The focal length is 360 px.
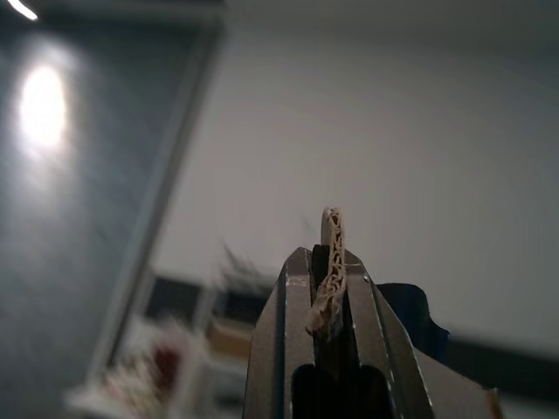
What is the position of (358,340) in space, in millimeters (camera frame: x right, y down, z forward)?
(14, 26, 68)

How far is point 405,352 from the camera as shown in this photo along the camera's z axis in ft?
0.224

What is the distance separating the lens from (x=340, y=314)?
7.3 cm

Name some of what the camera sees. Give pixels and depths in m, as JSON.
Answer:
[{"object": "pale crumpled scrap", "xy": [336, 261], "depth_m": 0.082}]

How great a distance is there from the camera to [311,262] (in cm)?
8.9

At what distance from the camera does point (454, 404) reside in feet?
0.251

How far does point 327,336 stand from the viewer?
0.070 meters

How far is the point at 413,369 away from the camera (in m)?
0.065

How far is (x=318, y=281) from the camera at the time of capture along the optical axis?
0.273 feet

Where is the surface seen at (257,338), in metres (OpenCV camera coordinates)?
(-0.005, 0.028, 0.076)

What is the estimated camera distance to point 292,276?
84 mm
